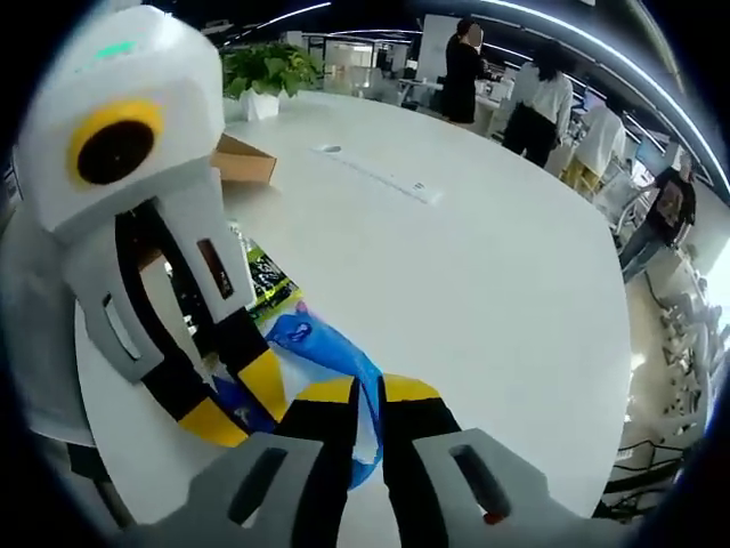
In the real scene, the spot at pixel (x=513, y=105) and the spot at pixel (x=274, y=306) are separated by 2060 mm, point to point.
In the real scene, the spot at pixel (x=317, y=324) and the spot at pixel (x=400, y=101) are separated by 3672 mm, point to point.
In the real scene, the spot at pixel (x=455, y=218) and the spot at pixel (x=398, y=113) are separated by 681 mm, point to point.
